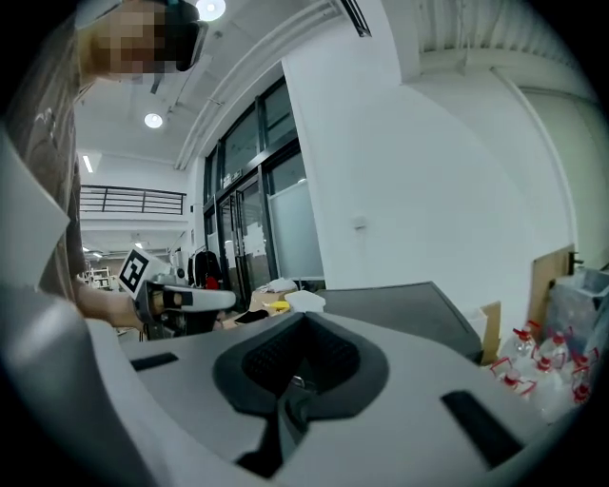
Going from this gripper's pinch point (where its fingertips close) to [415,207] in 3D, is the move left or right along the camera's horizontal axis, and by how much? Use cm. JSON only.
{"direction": "right", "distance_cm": 76.3}

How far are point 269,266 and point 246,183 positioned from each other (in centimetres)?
153.1

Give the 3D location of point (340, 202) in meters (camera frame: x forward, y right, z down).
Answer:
(1.133, 0.293, -0.319)

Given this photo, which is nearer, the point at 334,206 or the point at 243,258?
the point at 334,206

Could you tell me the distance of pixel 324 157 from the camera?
1182 millimetres

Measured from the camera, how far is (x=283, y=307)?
3.538ft

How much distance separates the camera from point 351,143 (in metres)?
1.04

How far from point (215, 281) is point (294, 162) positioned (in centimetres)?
270.2

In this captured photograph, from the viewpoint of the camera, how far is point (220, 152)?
3.12m

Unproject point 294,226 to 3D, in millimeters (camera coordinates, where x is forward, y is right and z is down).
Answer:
(1839, -128, -183)

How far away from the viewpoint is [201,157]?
11.362ft

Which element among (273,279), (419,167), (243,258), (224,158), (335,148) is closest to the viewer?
(419,167)

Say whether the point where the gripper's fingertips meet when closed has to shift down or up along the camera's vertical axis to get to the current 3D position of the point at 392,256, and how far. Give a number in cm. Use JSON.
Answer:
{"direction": "down", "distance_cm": 5.7}

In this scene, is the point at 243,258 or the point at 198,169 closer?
the point at 243,258

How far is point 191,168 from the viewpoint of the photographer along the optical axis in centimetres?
364.4

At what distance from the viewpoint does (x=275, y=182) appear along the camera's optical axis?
212.3 cm

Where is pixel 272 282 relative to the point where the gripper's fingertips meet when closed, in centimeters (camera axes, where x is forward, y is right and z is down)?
(152.3, -36.6, 43.1)

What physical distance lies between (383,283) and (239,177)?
2.71 meters

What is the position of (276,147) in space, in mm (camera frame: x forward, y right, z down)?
(1843, -404, -1348)

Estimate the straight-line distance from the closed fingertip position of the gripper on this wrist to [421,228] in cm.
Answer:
106.8

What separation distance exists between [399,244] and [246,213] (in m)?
2.33

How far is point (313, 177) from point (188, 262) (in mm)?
3438

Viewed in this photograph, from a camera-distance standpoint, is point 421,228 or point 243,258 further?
point 243,258

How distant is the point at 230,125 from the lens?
275.4 centimetres

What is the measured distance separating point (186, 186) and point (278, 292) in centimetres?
502.7

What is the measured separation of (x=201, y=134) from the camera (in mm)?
2754

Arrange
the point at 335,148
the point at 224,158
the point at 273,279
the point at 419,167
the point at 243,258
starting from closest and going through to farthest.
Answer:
the point at 419,167
the point at 335,148
the point at 273,279
the point at 243,258
the point at 224,158
